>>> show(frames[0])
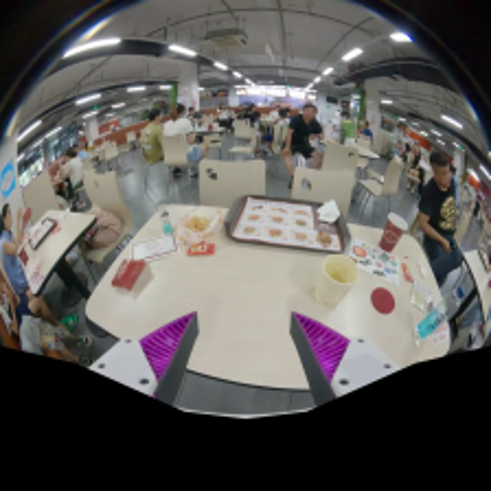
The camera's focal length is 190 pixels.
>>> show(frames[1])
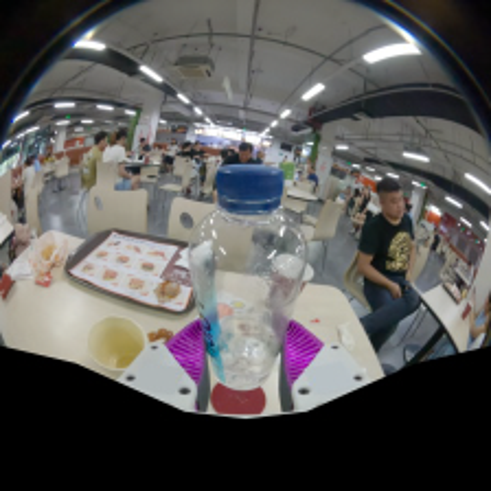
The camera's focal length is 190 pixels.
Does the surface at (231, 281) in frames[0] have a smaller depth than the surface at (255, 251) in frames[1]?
no
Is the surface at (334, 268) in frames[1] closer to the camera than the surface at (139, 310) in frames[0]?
no
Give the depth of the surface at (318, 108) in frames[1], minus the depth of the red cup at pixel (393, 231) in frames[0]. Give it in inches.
166.0 inches
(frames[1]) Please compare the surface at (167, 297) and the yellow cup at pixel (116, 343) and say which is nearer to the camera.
the yellow cup at pixel (116, 343)
